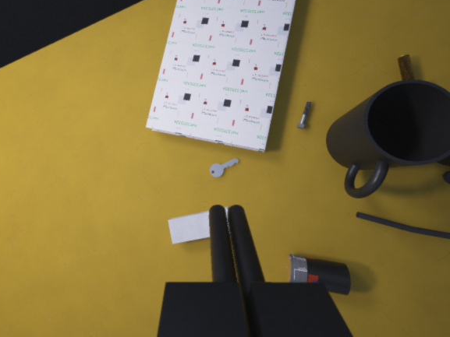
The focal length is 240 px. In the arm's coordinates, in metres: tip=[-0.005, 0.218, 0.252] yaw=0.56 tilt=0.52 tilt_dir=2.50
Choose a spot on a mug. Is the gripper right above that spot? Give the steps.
Mug: at (395, 128)
Where the gripper would land: (243, 189)
Gap right in the picture ≈ 0.175 m
Gap up in the picture ≈ 0.071 m
Picture right, in the arm's axes = (cos(yaw), sin(yaw)) = (cos(0.56), sin(0.56)) = (0.847, 0.531)
Picture up, in the arm's axes = (-sin(yaw), cos(yaw)) = (-0.531, 0.847)
Move = gap right × picture right + gap up × picture up = 0.175 × (0.847, 0.531) + 0.071 × (-0.531, 0.847) = (0.111, 0.153) m
New position = tip + move = (-0.005, 0.218) + (0.111, 0.153) = (0.106, 0.371) m
Distance to move = √(0.111² + 0.153²) = 0.189 m
Lined up (within 0.02 m)? 0.189 ≥ 0.02, so no
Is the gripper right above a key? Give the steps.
Key: at (221, 168)
Where the gripper would land: (243, 189)
Gap right in the picture ≈ -0.029 m
Gap up in the picture ≈ 0.027 m
Picture right, in the arm's axes = (cos(yaw), sin(yaw)) = (cos(0.56), sin(0.56)) = (0.847, 0.531)
Picture up, in the arm's axes = (-sin(yaw), cos(yaw)) = (-0.531, 0.847)
Move = gap right × picture right + gap up × picture up = -0.029 × (0.847, 0.531) + 0.027 × (-0.531, 0.847) = (-0.039, 0.007) m
New position = tip + move = (-0.005, 0.218) + (-0.039, 0.007) = (-0.044, 0.225) m
Distance to move = √((-0.039)² + 0.007²) = 0.040 m
Lined up (within 0.02 m)? 0.040 ≥ 0.02, so no
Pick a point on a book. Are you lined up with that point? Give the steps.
Book: at (225, 57)
Where the gripper would land: (243, 189)
Gap right in the picture ≈ -0.020 m
Gap up in the picture ≈ 0.180 m
Picture right, in the arm's axes = (cos(yaw), sin(yaw)) = (cos(0.56), sin(0.56)) = (0.847, 0.531)
Picture up, in the arm's axes = (-sin(yaw), cos(yaw)) = (-0.531, 0.847)
Move = gap right × picture right + gap up × picture up = -0.020 × (0.847, 0.531) + 0.180 × (-0.531, 0.847) = (-0.113, 0.142) m
New position = tip + move = (-0.005, 0.218) + (-0.113, 0.142) = (-0.118, 0.360) m
Distance to move = √((-0.113)² + 0.142²) = 0.181 m
Lined up (within 0.02 m)? 0.181 ≥ 0.02, so no
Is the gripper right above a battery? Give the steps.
Battery: at (319, 273)
Where the gripper would land: (243, 189)
Gap right in the picture ≈ 0.082 m
Gap up in the picture ≈ -0.090 m
Picture right, in the arm's axes = (cos(yaw), sin(yaw)) = (cos(0.56), sin(0.56)) = (0.847, 0.531)
Picture up, in the arm's axes = (-sin(yaw), cos(yaw)) = (-0.531, 0.847)
Move = gap right × picture right + gap up × picture up = 0.082 × (0.847, 0.531) + (-0.090) × (-0.531, 0.847) = (0.117, -0.033) m
New position = tip + move = (-0.005, 0.218) + (0.117, -0.033) = (0.112, 0.185) m
Distance to move = √(0.117² + (-0.033)²) = 0.122 m
Lined up (within 0.02 m)? 0.122 ≥ 0.02, so no
